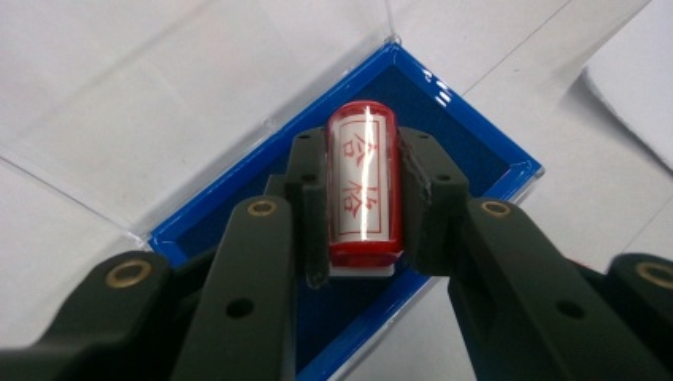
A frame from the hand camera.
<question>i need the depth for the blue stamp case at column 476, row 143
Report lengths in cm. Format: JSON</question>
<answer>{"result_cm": 13.8}</answer>
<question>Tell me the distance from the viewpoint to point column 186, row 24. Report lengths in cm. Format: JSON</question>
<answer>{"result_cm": 18.0}</answer>
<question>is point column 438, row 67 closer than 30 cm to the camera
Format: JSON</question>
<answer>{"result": true}</answer>
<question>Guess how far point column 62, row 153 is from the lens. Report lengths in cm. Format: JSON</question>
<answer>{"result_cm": 16.1}</answer>
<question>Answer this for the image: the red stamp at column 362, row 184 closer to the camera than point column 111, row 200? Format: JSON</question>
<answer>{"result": true}</answer>
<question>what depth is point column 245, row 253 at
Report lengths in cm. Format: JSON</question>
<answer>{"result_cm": 6.5}</answer>
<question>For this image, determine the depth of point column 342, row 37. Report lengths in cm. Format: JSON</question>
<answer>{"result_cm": 17.3}</answer>
